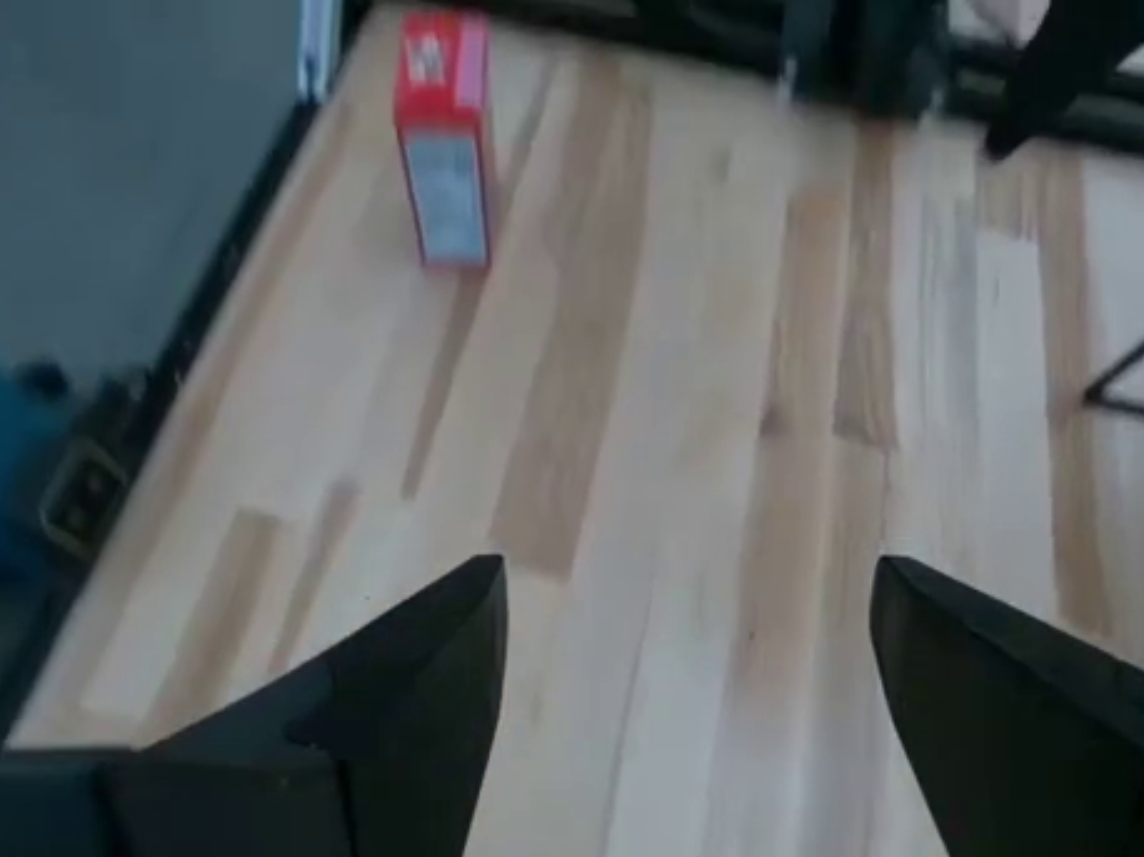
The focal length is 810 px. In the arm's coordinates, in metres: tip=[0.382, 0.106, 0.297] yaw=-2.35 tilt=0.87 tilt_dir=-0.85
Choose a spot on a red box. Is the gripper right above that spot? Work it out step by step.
Red box: pixel (440, 91)
Spot straight below the gripper: (589, 811)
Gap right in the image ≈ -0.086 m
Gap up in the image ≈ 0.312 m
Image right, in the arm's axes = (cos(yaw), sin(yaw)) = (cos(-2.35), sin(-2.35)) = (-0.703, -0.711)
Image up, in the arm's axes = (-sin(yaw), cos(yaw)) = (0.711, -0.703)
Move = gap right * image right + gap up * image up = -0.086 * (-0.703, -0.711) + 0.312 * (0.711, -0.703) = (0.282, -0.158) m
Goal = tip + move = (0.382, 0.106) + (0.282, -0.158) = (0.664, -0.052) m
Length of the move = sqrt(0.282^2 + (-0.158)^2) = 0.323 m
Lined up (within 0.02 m)? 0.323 >= 0.02, so no
